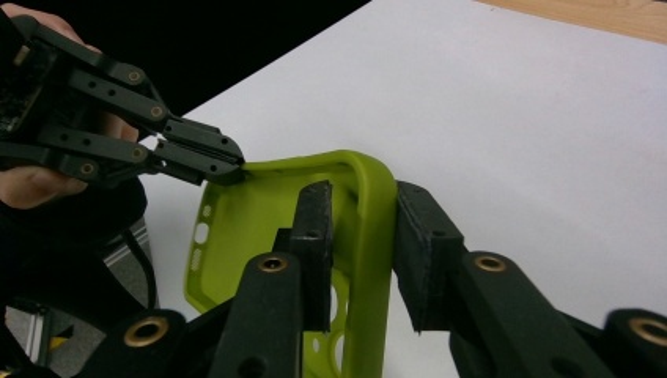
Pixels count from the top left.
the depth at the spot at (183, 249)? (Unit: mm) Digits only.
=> 337
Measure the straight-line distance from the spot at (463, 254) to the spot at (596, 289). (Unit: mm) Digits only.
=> 194
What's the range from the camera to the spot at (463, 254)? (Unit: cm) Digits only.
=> 7.1
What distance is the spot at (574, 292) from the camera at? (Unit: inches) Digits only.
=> 8.1
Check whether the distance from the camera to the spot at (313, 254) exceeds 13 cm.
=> No
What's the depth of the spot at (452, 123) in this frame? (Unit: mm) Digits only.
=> 329
